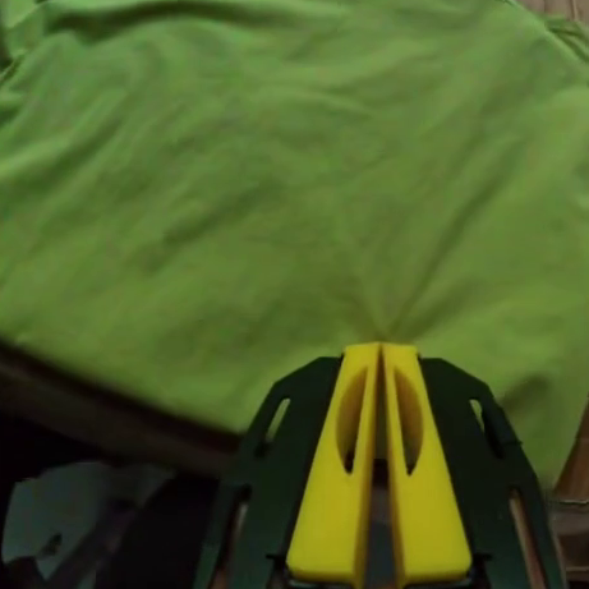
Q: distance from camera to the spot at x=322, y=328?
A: around 19.8 cm
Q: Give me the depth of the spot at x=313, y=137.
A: around 22.7 cm
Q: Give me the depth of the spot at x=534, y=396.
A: around 16.8 cm
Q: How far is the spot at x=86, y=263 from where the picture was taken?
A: around 22.1 cm
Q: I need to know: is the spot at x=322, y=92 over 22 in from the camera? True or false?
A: false
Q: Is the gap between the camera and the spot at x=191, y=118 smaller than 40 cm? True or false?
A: true
